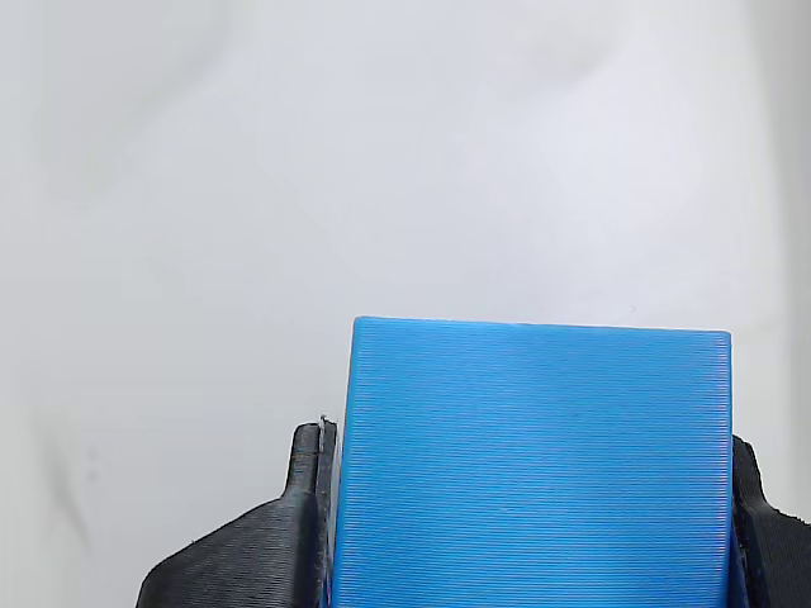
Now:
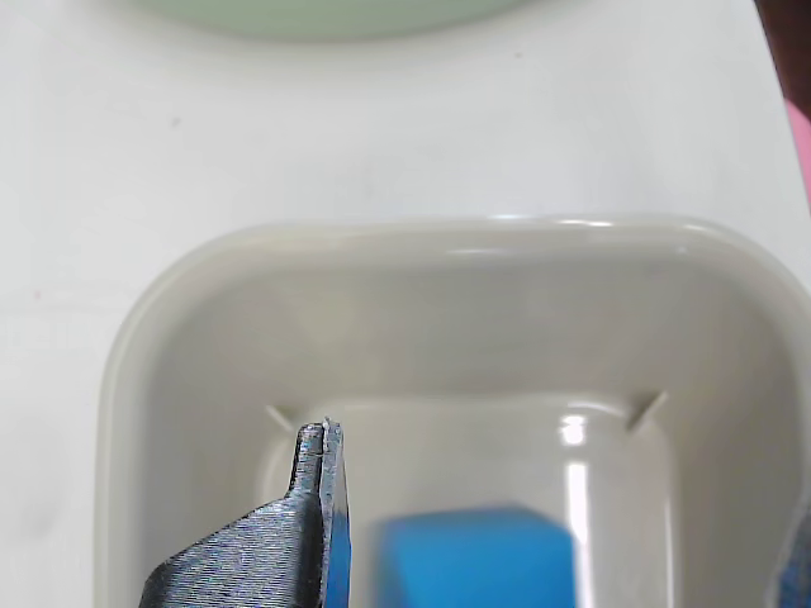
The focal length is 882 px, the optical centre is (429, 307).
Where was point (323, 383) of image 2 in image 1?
out of view
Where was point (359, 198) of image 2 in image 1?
out of view
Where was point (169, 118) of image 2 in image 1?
out of view
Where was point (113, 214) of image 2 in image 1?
out of view
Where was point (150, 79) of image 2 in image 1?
out of view
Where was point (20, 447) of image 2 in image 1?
out of view
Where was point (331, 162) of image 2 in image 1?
out of view
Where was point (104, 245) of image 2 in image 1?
out of view
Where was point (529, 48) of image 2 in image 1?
out of view
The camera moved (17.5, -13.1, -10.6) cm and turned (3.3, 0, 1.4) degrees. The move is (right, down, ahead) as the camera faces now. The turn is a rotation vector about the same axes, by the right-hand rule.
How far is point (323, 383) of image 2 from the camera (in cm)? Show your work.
Match in image 1: out of view, so can't triangulate
Estimated depth: about 28.7 cm
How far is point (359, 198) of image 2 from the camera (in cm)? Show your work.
Match in image 1: out of view, so can't triangulate
Estimated depth: about 32.8 cm
